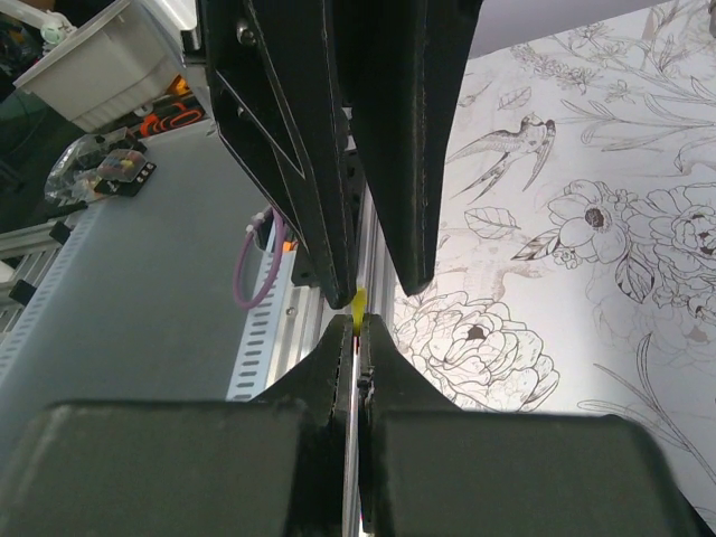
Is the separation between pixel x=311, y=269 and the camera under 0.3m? No
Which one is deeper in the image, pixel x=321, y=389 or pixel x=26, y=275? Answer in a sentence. Of pixel x=26, y=275 and pixel x=321, y=389, the one farther from the camera is pixel x=26, y=275.
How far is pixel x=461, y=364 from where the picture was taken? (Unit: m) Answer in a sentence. In camera coordinates, pixel x=461, y=364 has a depth of 0.356m.
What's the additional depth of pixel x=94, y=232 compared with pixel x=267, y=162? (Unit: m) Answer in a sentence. Relative to pixel x=267, y=162, pixel x=94, y=232 is further back by 0.518m.
